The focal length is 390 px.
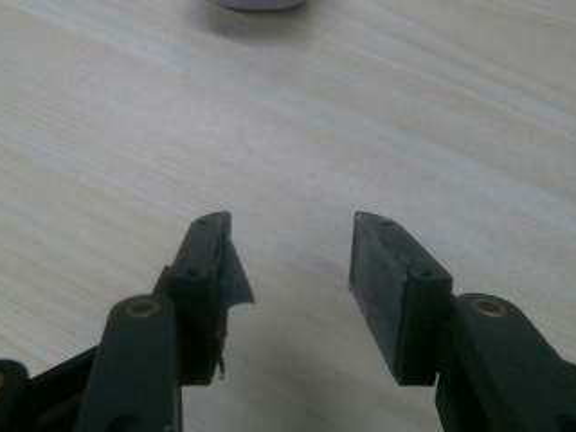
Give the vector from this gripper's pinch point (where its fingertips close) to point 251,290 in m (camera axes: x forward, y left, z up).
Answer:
(0.026, 0.012, -0.020)

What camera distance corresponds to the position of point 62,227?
14.1 centimetres

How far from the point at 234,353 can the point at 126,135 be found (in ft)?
0.302

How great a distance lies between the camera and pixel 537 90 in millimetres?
156

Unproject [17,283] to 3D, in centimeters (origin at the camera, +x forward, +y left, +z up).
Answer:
(13.7, 10.1, -2.5)

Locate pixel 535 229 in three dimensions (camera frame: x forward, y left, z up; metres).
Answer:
(0.147, -0.088, -0.005)

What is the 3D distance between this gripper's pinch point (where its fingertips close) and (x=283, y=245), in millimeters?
30

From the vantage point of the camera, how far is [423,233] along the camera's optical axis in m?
0.146

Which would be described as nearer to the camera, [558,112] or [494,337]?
[494,337]

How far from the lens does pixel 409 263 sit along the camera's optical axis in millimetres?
77

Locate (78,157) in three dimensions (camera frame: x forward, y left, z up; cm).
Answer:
(14.6, 8.2, 2.3)

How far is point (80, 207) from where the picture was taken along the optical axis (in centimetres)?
14.3

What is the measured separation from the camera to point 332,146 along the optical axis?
150 mm

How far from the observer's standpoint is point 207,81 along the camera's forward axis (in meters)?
0.153

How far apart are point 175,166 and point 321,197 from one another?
2.22 inches

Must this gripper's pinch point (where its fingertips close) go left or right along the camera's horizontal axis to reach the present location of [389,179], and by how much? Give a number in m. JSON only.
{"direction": "right", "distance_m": 0.038}

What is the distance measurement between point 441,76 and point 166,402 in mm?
153

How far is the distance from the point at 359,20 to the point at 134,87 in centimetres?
9.4

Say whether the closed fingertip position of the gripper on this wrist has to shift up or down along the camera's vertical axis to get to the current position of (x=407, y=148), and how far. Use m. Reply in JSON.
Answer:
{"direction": "up", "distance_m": 0.032}

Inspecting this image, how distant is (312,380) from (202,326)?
0.077 metres

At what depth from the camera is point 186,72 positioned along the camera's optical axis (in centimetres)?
15.4

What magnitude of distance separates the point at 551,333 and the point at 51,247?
181 millimetres

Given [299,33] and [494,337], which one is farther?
[299,33]

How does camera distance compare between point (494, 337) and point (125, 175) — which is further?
point (125, 175)

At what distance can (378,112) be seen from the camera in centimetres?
15.3
